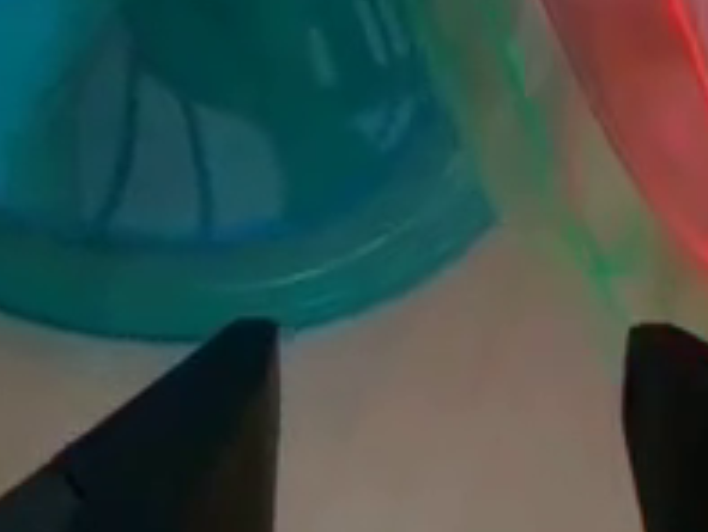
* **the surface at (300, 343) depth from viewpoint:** 19 cm
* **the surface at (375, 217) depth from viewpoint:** 20 cm
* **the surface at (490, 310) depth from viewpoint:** 20 cm
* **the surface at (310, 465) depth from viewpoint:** 18 cm
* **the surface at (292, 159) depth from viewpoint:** 19 cm
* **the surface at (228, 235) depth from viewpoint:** 19 cm
